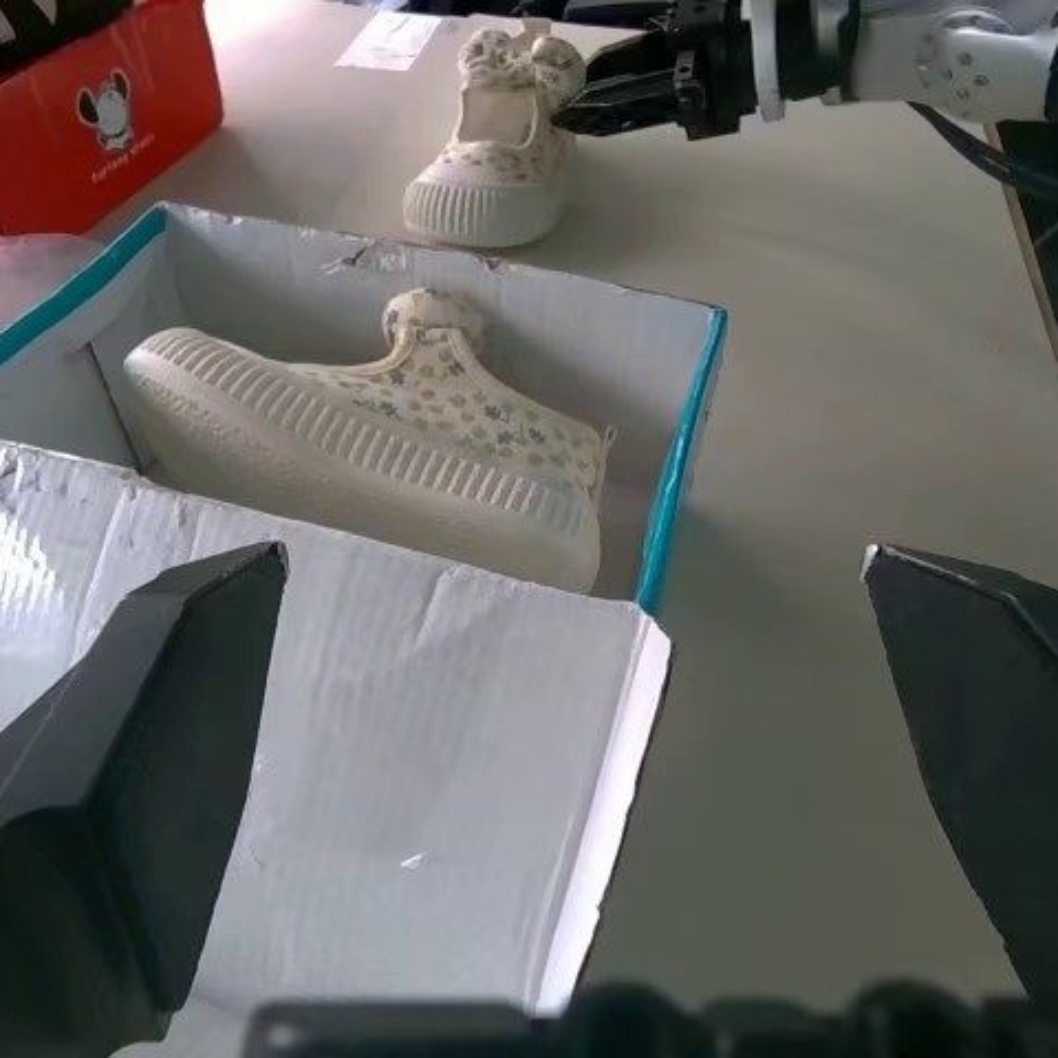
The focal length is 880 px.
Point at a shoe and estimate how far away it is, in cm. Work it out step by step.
Position in the image: (411, 450)
Opposite edges: (140, 348), (603, 468)
Span in the image = sqrt((603 - 140)^2 + (468 - 348)^2) = 478 px
Real span ≈ 15.1 cm
Distance from the camera = focal length * real span / span in the image = 880 * 15.1 / 478 = 27.8 cm
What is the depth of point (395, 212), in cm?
47.9
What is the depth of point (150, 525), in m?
0.206
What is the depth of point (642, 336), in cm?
29.0
